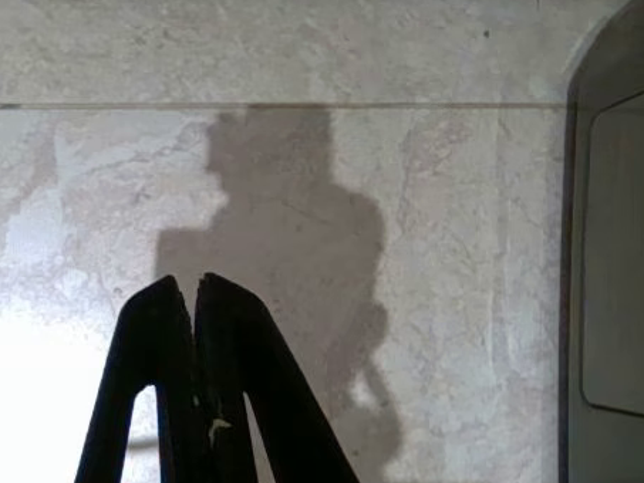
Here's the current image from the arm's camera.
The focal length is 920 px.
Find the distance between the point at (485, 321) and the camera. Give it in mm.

584 mm or so.

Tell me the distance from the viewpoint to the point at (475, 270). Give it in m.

It's 0.585 m away.

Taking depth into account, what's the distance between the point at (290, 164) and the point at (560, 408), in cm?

Close to 22.0 cm.

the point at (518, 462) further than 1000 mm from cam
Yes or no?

No.

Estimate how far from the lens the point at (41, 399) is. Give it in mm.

The depth is 526 mm.

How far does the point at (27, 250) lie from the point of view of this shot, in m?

Approximately 0.530 m.

